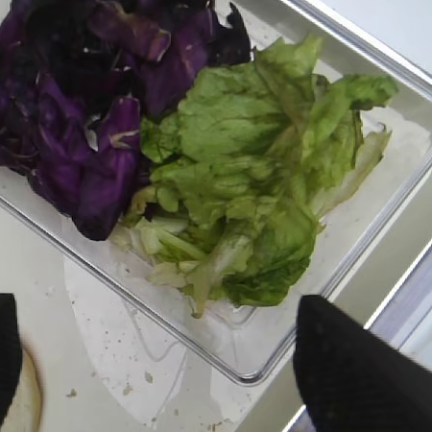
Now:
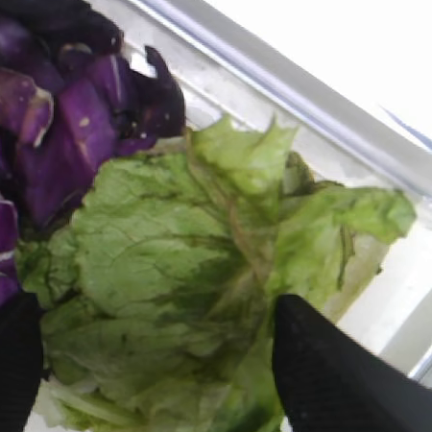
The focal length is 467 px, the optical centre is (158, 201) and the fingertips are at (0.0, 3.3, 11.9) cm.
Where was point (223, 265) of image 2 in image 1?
[275, 130]
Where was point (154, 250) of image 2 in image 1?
[229, 126]
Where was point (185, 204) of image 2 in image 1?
[252, 98]
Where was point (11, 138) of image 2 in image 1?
[139, 61]
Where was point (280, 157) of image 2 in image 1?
[313, 54]
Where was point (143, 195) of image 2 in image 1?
[224, 91]
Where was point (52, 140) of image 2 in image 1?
[166, 60]
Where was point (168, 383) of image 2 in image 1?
[236, 198]
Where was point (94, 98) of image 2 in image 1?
[195, 34]
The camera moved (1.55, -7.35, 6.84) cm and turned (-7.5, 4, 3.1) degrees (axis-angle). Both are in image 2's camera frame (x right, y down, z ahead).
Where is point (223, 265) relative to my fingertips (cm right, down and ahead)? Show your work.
Same point in image 1: (275, 130)
Lens distortion: small
Corrected for the turn = (275, 130) rotated by (7.5, -4, -3.1) degrees = (238, 62)
Disparity in y = 62 - 265 = -203 px
Pixels from centre = 62 - 201 = -139 px
Depth = (focal length * move down - pixels from centre * move ahead) / disparity = (467 * (-7.35) - (-139) * 6.84) / (-203) = (-3432.45 - (-950.76)) / (-203) = -2481.69 / (-203) = 12.2 cm
Right of the camera = (x - centre x) * depth / focal length = (223 - 158) * 12.2 / 467 = 1.7 cm
Down from the camera = (y - centre y) * depth / focal length = (265 - 201) * 12.2 / 467 = 1.7 cm
From the fingertips = (right, down, depth) - fingertips = (1.7, 1.7, 12.2) - (0.0, 3.3, 11.9) = (1.7, -1.6, 0.3) cm
Is that point where the fingertips would close? maybe
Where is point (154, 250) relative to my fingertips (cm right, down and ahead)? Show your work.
Same point in image 1: (229, 126)
Lens distortion: small
Corrected for the turn = (229, 126) rotated by (7.5, -4, -3.1) degrees = (192, 59)
Disparity in y = 59 - 250 = -191 px
Pixels from centre = 59 - 201 = -142 px
Depth = (focal length * move down - pixels from centre * move ahead) / disparity = (467 * (-7.35) - (-142) * 6.84) / (-191) = (-3432.45 - (-971.28)) / (-191) = -2461.17 / (-191) = 12.9 cm
Right of the camera = (x - centre x) * depth / focal length = (154 - 158) * 12.9 / 467 = -0.1 cm
Down from the camera = (y - centre y) * depth / focal length = (250 - 201) * 12.9 / 467 = 1.4 cm
From the fingertips = (right, down, depth) - fingertips = (-0.1, 1.4, 12.9) - (0.0, 3.3, 11.9) = (-0.1, -1.9, 1.0) cm
Is that point where the fingertips would close? no
